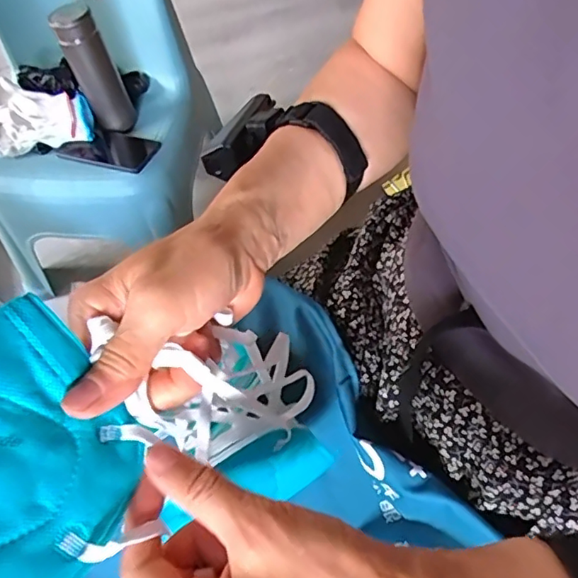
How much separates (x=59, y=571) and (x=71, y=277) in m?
1.012

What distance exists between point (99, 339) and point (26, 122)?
76.2 centimetres

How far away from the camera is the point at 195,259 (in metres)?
0.264

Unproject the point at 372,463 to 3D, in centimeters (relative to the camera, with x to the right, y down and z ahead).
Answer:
(6.0, 12.4, 39.2)

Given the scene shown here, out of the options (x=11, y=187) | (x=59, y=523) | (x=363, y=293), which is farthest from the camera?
(x=11, y=187)

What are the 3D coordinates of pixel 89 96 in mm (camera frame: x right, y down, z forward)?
(-309, -298, 862)

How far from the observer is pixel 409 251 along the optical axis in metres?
0.427

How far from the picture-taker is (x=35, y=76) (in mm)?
881

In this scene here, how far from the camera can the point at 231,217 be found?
11.29 inches

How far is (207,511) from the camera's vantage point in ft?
0.771

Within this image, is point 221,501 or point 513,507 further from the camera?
point 513,507

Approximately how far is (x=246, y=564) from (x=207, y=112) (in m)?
0.932

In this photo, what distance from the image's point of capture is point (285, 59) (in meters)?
1.392

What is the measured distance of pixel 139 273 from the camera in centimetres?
26.1

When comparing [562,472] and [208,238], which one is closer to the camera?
[208,238]

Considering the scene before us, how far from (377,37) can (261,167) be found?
0.131 metres

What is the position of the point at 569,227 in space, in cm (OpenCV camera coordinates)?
(10.9, -2.4, 21.2)

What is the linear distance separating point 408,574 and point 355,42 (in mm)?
333

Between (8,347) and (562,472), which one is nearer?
(8,347)

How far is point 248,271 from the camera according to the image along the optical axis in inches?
11.43

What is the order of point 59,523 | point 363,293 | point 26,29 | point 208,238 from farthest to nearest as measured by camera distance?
point 26,29, point 363,293, point 208,238, point 59,523

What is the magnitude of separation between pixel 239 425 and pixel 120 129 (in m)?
0.740

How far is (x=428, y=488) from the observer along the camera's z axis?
1.243ft
